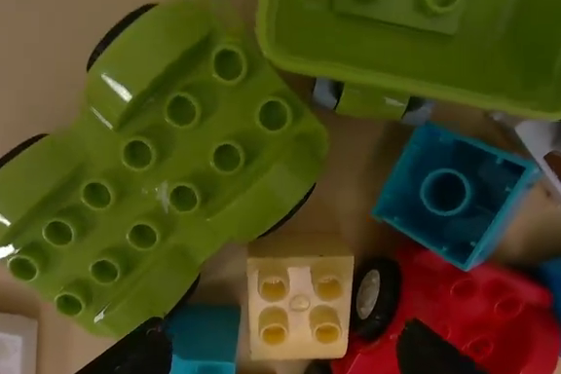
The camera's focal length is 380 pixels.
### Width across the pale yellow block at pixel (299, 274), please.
3.1 cm.

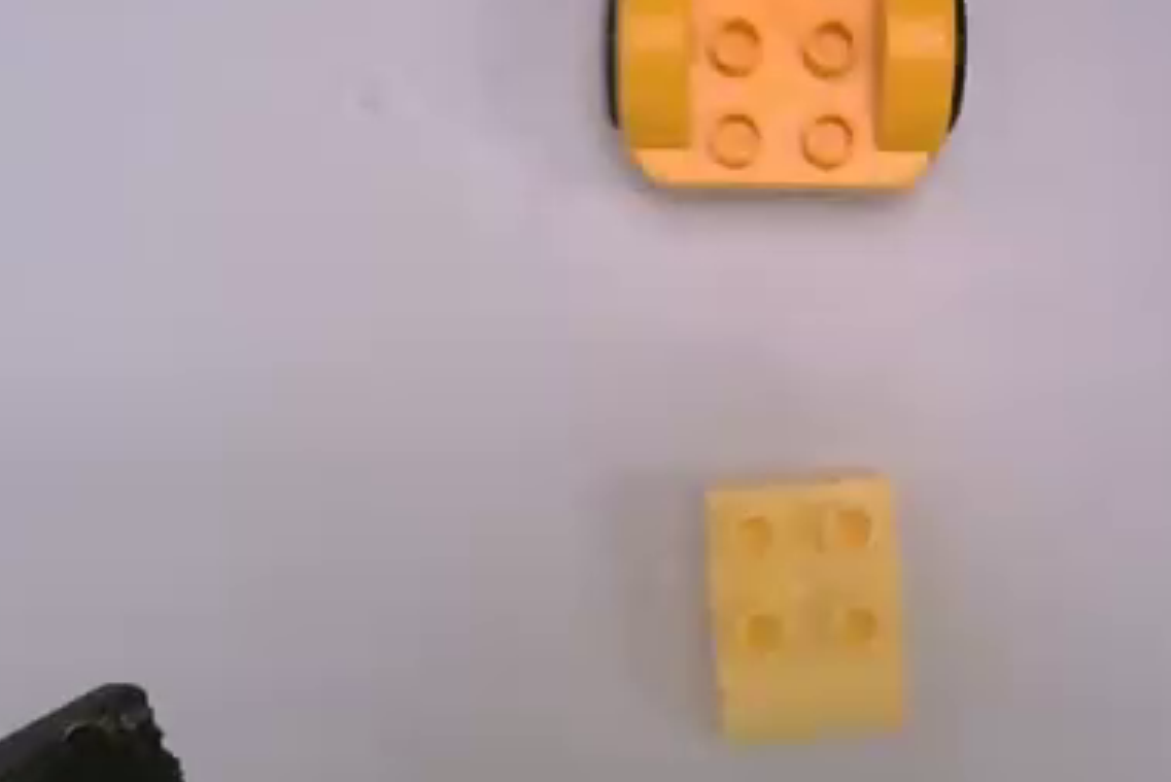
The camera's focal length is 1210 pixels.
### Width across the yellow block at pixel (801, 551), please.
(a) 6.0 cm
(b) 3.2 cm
b

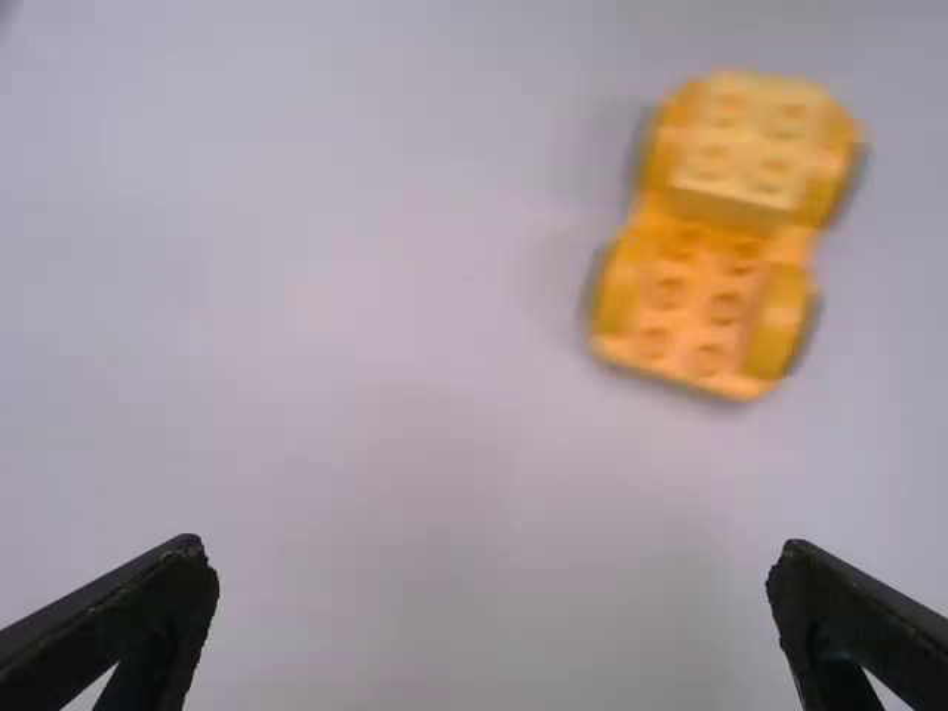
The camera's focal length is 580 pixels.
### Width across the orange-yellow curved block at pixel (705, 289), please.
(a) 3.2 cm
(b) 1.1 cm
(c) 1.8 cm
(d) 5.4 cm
d

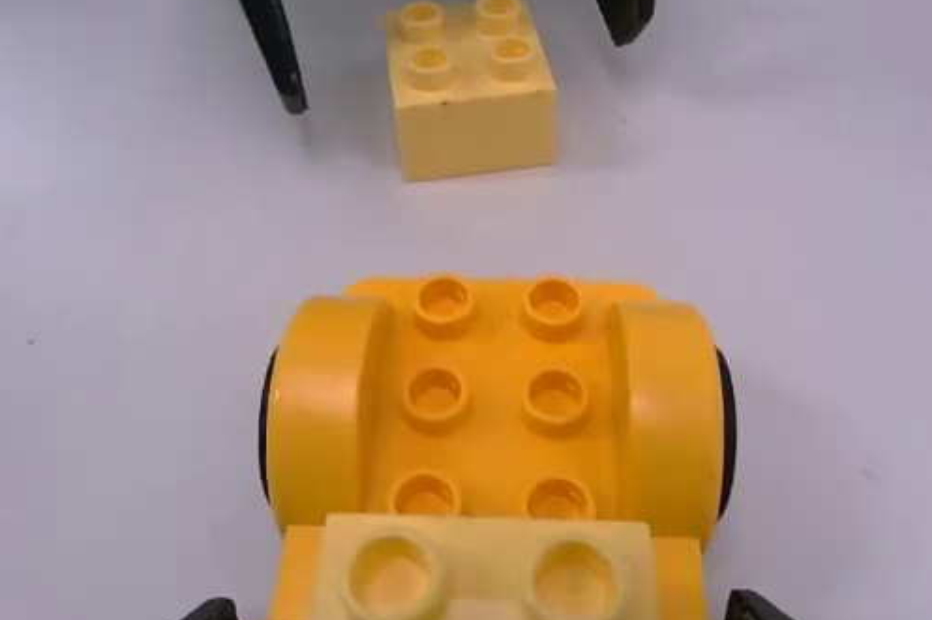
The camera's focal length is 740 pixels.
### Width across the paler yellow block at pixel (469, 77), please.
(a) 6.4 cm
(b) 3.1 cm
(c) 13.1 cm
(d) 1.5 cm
b

